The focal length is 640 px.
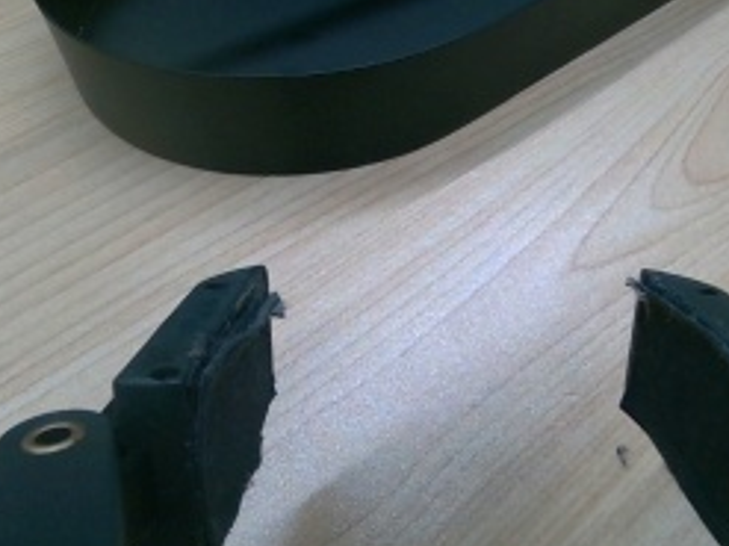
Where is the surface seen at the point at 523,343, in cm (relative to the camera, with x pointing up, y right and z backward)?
(-1.5, 3.4, -13.7)

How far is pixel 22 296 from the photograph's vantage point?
0.495 ft

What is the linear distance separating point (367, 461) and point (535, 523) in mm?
33

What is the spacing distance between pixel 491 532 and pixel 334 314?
56mm

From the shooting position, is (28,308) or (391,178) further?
(391,178)

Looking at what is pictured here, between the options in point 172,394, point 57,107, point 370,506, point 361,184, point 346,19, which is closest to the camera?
point 172,394

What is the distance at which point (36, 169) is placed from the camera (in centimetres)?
17.8

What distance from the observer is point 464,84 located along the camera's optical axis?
0.170 metres

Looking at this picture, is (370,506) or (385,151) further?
(385,151)

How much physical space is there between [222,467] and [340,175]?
0.351 ft

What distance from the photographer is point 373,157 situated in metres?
0.172

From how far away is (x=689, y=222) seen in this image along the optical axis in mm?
155

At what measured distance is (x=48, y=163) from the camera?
0.179 metres

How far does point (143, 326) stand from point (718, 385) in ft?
0.377

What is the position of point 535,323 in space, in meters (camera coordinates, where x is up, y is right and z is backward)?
(-0.011, 0.038, -0.140)

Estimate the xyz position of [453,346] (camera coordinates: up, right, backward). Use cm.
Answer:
(-1.6, 1.9, -13.7)

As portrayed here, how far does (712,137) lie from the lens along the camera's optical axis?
6.86 inches

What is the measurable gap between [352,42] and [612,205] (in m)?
0.100

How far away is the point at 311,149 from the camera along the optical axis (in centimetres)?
16.5

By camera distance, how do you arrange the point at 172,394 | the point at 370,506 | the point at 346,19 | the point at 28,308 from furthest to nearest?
the point at 346,19
the point at 28,308
the point at 370,506
the point at 172,394

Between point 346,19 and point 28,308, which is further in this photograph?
point 346,19

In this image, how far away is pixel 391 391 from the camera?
13.1 cm

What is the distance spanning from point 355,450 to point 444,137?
9.4 centimetres
